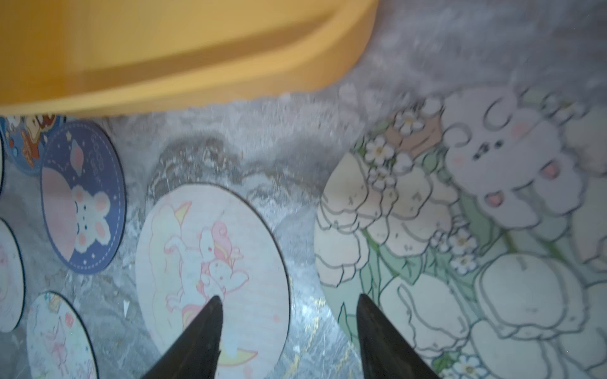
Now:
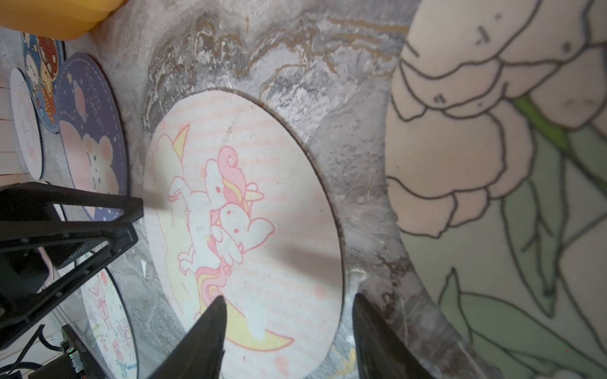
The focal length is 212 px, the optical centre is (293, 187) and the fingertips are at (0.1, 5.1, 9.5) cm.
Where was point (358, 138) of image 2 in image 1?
[301, 232]
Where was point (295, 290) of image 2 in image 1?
[260, 318]
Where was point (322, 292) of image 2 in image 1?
[278, 318]
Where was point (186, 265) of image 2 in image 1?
[173, 303]
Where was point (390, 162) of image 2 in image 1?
[316, 247]
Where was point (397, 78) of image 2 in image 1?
[319, 207]
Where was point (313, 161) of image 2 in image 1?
[277, 240]
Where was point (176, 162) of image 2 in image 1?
[176, 225]
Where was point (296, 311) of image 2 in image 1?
[260, 332]
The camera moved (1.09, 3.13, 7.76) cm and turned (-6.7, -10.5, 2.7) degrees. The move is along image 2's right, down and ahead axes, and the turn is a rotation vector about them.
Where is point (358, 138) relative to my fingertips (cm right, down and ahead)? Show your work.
Match in image 1: (301, 232)
Lens distortion: small, but non-square pixels can throw off triangulation
Estimated depth ≈ 8.7 cm
Right of the camera = (x - centre x) × depth / focal length = (358 - 293) × 8.7 / 212 = 2.7 cm
Down from the camera = (y - centre y) × depth / focal length = (138 - 187) × 8.7 / 212 = -2.0 cm
Offset = (right, down, depth) - fingertips = (2.7, -2.0, 8.7) - (0.1, 5.1, 9.5) = (2.6, -7.1, -0.8) cm
Between the fingers? no
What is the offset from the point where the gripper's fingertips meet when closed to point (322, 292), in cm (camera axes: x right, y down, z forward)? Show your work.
Match in image 1: (278, 318)
Lens distortion: small
Corrected for the turn = (278, 318) rotated by (6.7, 10.5, -2.7) degrees = (322, 286)
Disparity in y = 286 - 292 = -6 px, too small to triangulate
Estimated depth ≈ 10.7 cm
Right of the camera ≈ 1.5 cm
Down from the camera ≈ 5.0 cm
Offset = (right, down, depth) - fingertips = (1.5, 5.0, 10.7) - (0.1, 5.1, 9.5) = (1.4, -0.1, 1.2) cm
Between the fingers? maybe
